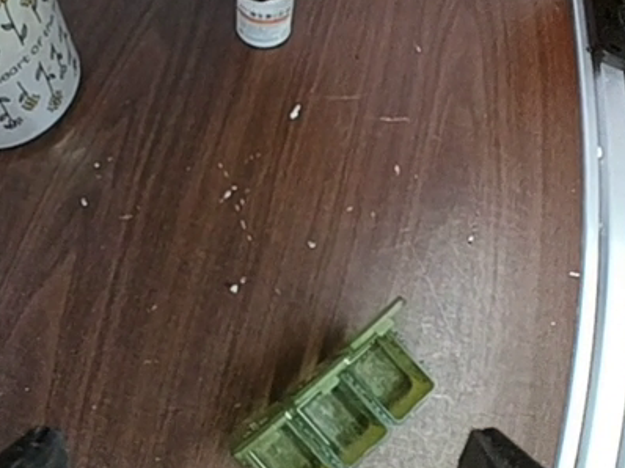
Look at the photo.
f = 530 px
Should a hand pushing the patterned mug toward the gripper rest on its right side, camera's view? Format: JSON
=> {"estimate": "no"}
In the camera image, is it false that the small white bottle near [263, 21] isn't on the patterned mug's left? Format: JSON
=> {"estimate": "no"}
